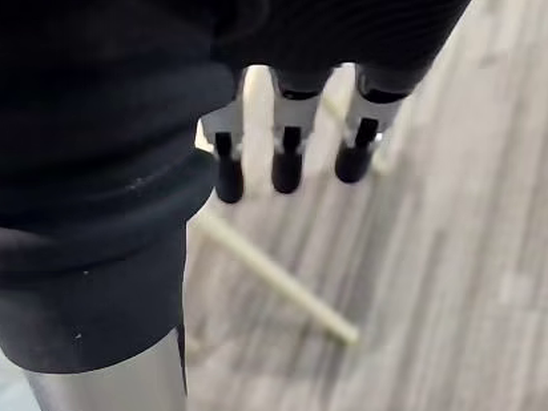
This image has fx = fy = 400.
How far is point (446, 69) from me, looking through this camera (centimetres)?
85.6 cm.
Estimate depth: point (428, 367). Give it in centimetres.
55.6 cm.
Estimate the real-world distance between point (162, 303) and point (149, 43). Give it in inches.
1.5 in.
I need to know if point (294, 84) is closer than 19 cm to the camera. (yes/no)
Yes.
